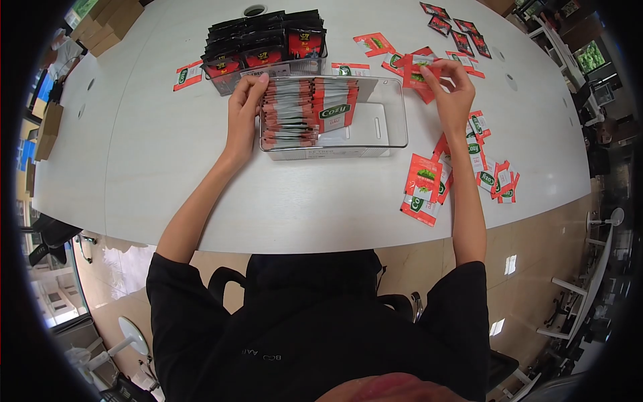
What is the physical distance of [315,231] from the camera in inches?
12.59

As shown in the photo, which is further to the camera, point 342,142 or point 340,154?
point 342,142

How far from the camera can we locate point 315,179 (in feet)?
1.087

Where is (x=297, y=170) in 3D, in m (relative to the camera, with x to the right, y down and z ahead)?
(-0.054, -0.026, 0.328)

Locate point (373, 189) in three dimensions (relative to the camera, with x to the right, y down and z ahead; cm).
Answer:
(7.0, 0.5, 33.9)

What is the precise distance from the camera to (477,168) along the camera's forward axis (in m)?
0.356

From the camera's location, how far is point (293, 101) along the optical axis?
25.5 centimetres

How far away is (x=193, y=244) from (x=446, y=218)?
1.481 ft

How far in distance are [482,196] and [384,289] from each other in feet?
2.909

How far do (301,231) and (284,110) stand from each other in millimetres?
182

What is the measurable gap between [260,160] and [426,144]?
0.301 m

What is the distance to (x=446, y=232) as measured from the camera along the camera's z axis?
34.4cm

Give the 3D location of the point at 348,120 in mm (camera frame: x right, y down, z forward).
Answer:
(28, -109, 328)

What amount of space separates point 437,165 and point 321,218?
23.0 cm

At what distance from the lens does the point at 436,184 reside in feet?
1.111

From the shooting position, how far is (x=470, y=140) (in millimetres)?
360

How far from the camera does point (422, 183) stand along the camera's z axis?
33.9 centimetres

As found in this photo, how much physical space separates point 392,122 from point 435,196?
155 millimetres

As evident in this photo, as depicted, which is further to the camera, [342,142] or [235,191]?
[342,142]

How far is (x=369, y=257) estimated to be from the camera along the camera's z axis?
0.599 metres
